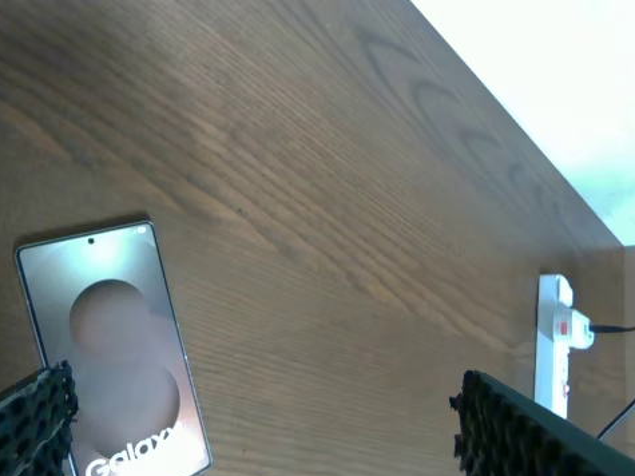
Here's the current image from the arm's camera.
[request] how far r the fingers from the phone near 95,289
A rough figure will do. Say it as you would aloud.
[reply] seven inches
